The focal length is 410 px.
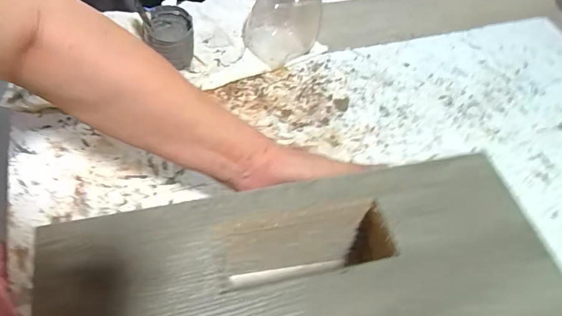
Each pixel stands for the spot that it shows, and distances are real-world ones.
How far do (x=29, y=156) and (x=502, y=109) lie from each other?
612mm

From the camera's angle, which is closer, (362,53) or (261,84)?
(261,84)

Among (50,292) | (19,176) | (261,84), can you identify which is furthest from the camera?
(261,84)

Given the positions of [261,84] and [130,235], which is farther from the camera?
[261,84]

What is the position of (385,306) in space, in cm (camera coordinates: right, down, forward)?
(7.0, 10.2, 30.2)

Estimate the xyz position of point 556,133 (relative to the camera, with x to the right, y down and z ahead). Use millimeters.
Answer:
(363, -34, 592)

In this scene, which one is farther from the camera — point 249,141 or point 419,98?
point 419,98

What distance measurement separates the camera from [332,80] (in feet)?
1.91

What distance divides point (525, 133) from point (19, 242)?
62.2cm

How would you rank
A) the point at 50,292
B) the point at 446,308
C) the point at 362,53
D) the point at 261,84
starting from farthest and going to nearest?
1. the point at 362,53
2. the point at 261,84
3. the point at 446,308
4. the point at 50,292

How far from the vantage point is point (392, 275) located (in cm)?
31.4

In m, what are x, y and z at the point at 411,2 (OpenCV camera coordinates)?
(0.218, -0.265, 0.713)

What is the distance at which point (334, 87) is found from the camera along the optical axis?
22.63 inches

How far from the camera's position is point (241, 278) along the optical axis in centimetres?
29.3

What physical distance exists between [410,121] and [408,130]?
16 mm

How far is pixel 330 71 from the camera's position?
59.2 cm

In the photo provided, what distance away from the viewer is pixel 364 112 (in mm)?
560

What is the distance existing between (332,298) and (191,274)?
0.322 ft

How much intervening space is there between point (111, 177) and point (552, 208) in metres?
0.52

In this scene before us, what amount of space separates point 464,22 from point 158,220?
61.0 cm

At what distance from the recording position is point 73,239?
0.932ft

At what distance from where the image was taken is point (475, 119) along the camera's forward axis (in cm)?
58.5

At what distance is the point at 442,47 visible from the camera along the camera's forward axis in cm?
65.1
